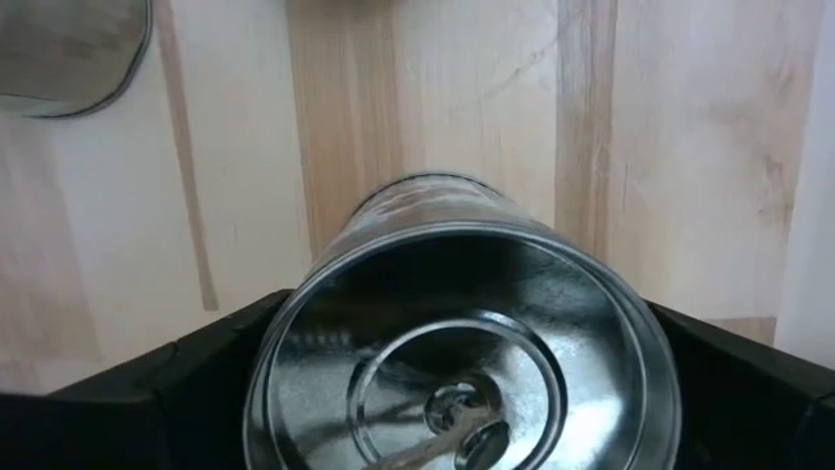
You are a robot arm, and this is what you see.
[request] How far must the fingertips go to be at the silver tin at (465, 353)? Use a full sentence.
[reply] Measured from the fingertips, the silver tin at (465, 353) is 32mm away.
